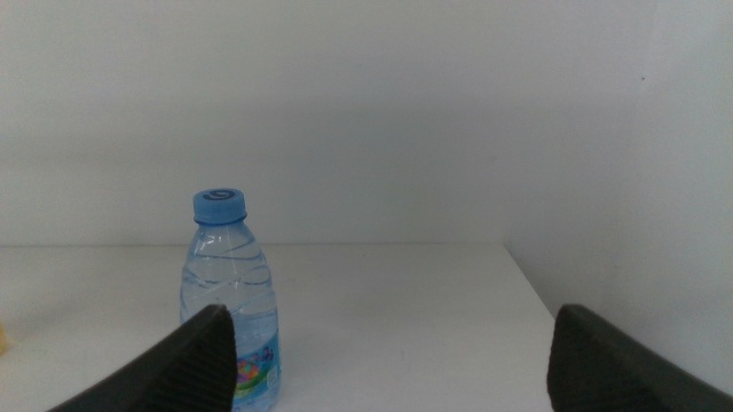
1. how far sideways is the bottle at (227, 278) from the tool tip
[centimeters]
9.3 to the left
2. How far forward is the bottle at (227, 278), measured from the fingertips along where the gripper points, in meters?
0.187
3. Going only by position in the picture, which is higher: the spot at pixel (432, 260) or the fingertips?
the spot at pixel (432, 260)
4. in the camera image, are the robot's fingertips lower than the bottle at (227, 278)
yes
